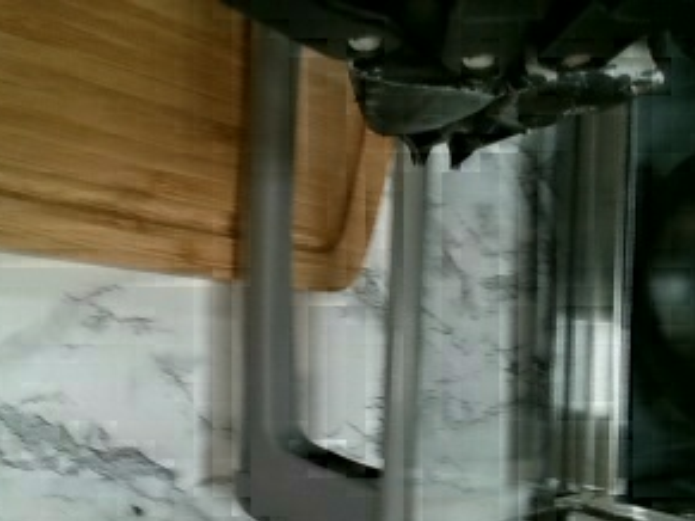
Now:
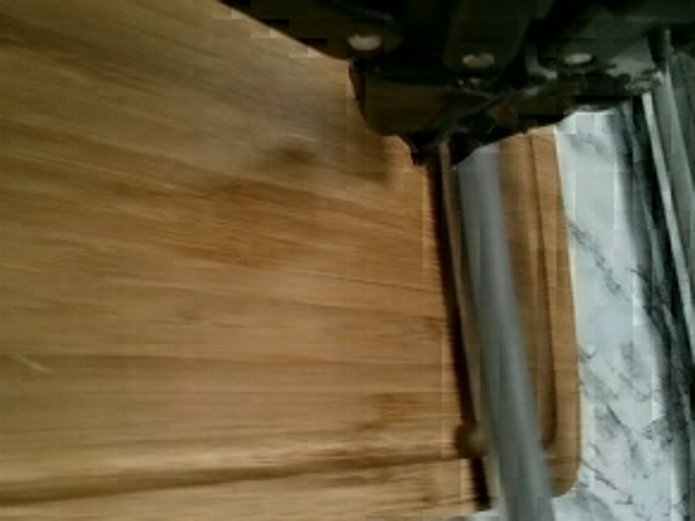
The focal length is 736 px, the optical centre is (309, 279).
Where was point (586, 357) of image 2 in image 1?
[431, 205]
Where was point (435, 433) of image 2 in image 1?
[209, 214]
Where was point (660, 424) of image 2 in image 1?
[505, 280]
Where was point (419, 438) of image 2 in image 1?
[191, 213]
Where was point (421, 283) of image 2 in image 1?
[218, 91]
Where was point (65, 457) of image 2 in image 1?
out of view
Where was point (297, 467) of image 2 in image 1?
[57, 199]
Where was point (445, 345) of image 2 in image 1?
[233, 148]
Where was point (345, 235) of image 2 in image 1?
[142, 37]
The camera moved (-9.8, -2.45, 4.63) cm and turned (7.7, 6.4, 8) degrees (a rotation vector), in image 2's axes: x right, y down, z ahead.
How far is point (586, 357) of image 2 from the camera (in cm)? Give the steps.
Match in image 1: (431, 205)
Lens distortion: small
Corrected for the turn = (431, 205) rotated by (-7.7, -6.4, -8) degrees = (343, 294)
Parallax in x = 343 - 586 = -243 px
Pixels from centre = 343 - 309 = 34 px
Depth = (focal length * move right - pixels from centre * move ahead) / parallax = (736 * (-9.8) - 34 * 4.63) / (-243) = (-7212.8 - 157.42) / (-243) = -7370.22 / (-243) = 30.3 cm
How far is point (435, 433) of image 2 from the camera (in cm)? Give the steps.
Match in image 1: (209, 214)
Lens distortion: small
Corrected for the turn = (209, 214) rotated by (-7.7, -6.4, -8) degrees = (123, 333)
Parallax in x = 123 - 435 = -312 px
Pixels from centre = 123 - 309 = -186 px
Depth = (focal length * move right - pixels from centre * move ahead) / parallax = (736 * (-9.8) - (-186) * 4.63) / (-312) = (-7212.8 - (-861.18)) / (-312) = -6351.62 / (-312) = 20.4 cm
